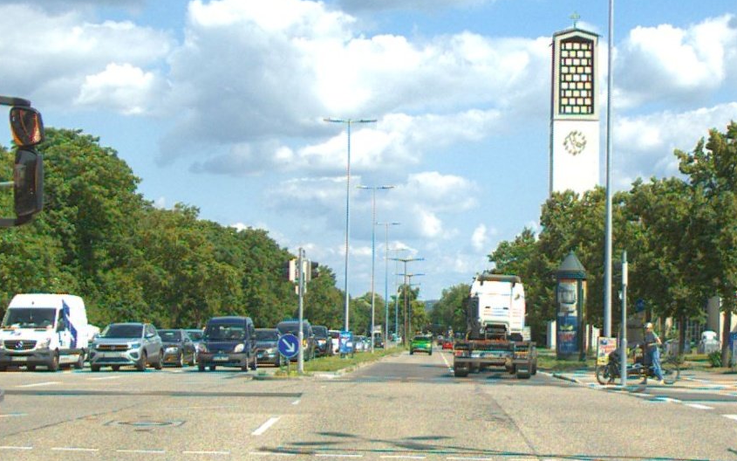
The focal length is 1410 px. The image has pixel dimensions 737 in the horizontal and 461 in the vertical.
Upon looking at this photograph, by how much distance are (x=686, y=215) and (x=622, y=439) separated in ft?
142

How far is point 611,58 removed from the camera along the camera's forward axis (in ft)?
151

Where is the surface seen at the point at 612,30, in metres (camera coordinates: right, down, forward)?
(7.98, -6.19, 46.21)

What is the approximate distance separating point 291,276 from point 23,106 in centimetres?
3197

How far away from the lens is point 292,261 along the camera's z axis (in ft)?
132

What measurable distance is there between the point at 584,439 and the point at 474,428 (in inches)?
77.6

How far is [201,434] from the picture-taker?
666 inches

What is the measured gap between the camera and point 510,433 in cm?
1802

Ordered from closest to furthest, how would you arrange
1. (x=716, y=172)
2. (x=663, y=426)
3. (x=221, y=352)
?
(x=663, y=426) → (x=221, y=352) → (x=716, y=172)

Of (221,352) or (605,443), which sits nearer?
(605,443)

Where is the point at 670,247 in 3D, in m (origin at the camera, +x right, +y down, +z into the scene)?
(12.76, 0.69, 59.16)

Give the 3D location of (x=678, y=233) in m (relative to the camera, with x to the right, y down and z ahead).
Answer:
(13.22, 0.12, 59.80)

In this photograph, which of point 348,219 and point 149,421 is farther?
point 348,219

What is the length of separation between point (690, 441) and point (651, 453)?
1.66 meters

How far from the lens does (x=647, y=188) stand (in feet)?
228

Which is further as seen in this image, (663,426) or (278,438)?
(663,426)

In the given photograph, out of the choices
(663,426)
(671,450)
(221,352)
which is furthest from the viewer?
(221,352)

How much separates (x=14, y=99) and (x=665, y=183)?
64450 millimetres

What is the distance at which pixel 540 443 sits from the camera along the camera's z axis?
16532 millimetres

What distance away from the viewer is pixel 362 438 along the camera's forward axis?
16827 millimetres

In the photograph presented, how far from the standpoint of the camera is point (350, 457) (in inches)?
581

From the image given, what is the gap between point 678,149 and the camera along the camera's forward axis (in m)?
59.0

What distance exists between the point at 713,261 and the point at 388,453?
45.2 metres
